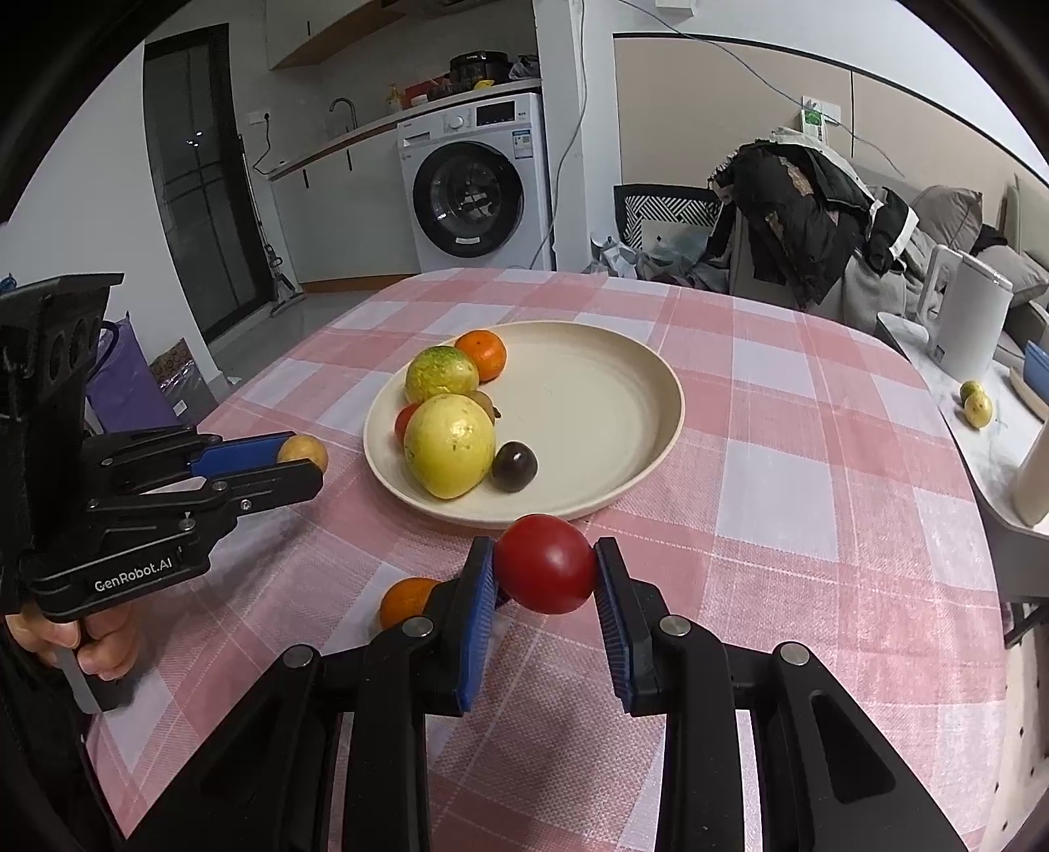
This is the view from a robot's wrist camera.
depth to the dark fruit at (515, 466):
0.212 m.
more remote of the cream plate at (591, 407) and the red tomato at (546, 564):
The cream plate.
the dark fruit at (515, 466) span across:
0.024 m.
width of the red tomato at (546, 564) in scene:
0.032 m.
